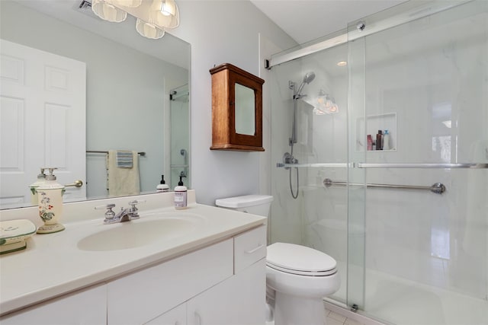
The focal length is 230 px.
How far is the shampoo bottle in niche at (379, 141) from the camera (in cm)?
203.5
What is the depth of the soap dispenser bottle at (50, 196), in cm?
79.6
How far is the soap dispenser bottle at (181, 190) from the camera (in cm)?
121.2
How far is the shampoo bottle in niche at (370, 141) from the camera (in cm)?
195.6
